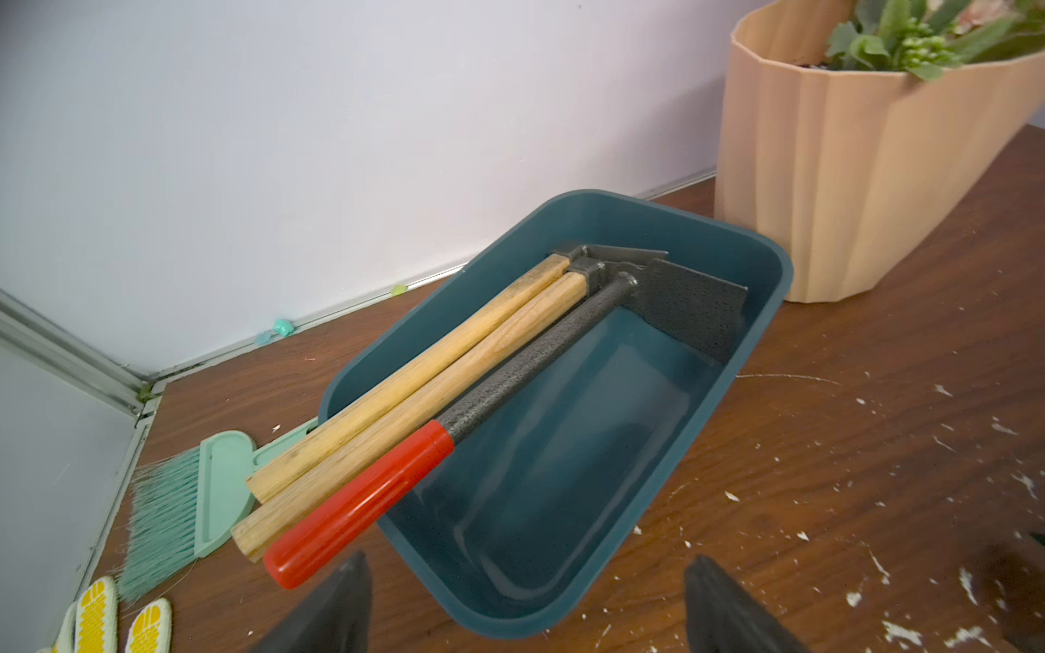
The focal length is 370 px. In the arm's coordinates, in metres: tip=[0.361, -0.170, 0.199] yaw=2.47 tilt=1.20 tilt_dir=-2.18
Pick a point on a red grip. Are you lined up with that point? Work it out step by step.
Red grip: at (365, 503)
Where the gripper would land, going straight down: (558, 625)
Error right in the image ≈ -0.105 m
Error up in the image ≈ 0.055 m
Image right, in the arm's axes = (cos(yaw), sin(yaw)) = (cos(2.47), sin(2.47)) = (-0.783, 0.622)
Image up, in the arm's axes = (-sin(yaw), cos(yaw)) = (-0.622, -0.783)
Move = error right * image right + error up * image up = -0.105 * (-0.783, 0.622) + 0.055 * (-0.622, -0.783) = (0.048, -0.108) m
Target = tip + move = (0.361, -0.170) + (0.048, -0.108) = (0.409, -0.278) m
Distance to move = sqrt(0.048^2 + (-0.108)^2) = 0.118 m
Lined up (within 0.02 m)? 0.118 >= 0.02, so no
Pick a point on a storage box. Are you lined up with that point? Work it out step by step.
Storage box: at (565, 452)
Where the gripper would land, going straight down: (558, 625)
Error right in the image ≈ 0.007 m
Error up in the image ≈ 0.118 m
Image right, in the arm's axes = (cos(yaw), sin(yaw)) = (cos(2.47), sin(2.47)) = (-0.783, 0.622)
Image up, in the arm's axes = (-sin(yaw), cos(yaw)) = (-0.622, -0.783)
Move = error right * image right + error up * image up = 0.007 * (-0.783, 0.622) + 0.118 * (-0.622, -0.783) = (-0.079, -0.088) m
Target = tip + move = (0.361, -0.170) + (-0.079, -0.088) = (0.282, -0.258) m
Distance to move = sqrt((-0.079)^2 + (-0.088)^2) = 0.118 m
Lined up (within 0.02 m)? 0.118 >= 0.02, so no
